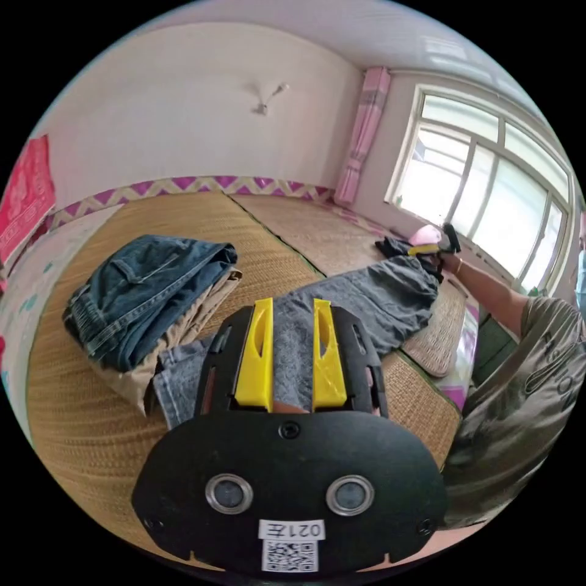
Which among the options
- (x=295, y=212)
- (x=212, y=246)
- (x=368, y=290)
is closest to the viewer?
(x=212, y=246)

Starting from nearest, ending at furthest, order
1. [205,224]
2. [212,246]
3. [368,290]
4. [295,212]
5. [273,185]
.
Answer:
[212,246] < [368,290] < [205,224] < [295,212] < [273,185]

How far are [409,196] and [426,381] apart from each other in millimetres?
2023

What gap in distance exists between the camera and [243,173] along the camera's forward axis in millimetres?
1409

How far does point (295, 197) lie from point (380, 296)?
181.7cm

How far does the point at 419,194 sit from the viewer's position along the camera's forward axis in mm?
1385

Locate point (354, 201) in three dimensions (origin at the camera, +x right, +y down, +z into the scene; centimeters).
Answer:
(75.9, -121.4, 190.9)

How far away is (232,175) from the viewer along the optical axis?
1.365m

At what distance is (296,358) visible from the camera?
0.295 meters

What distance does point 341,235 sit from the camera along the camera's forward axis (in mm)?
969

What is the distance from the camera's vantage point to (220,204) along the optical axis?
101.7 cm

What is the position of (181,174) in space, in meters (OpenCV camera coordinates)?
(-1.018, -1.099, 1.103)

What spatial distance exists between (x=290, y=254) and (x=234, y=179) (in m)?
1.402

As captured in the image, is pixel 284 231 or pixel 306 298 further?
pixel 284 231

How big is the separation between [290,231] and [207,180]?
118.4 cm

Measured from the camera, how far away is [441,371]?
33.3 centimetres

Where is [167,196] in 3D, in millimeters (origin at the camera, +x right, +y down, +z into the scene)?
(-1093, -857, 1081)

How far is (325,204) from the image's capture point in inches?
73.28

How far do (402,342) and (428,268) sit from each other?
0.668 meters

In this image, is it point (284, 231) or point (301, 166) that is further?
point (301, 166)

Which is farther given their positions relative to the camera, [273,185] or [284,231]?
[273,185]

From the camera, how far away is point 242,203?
114.7 centimetres

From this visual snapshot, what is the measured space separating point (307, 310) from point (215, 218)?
735 millimetres
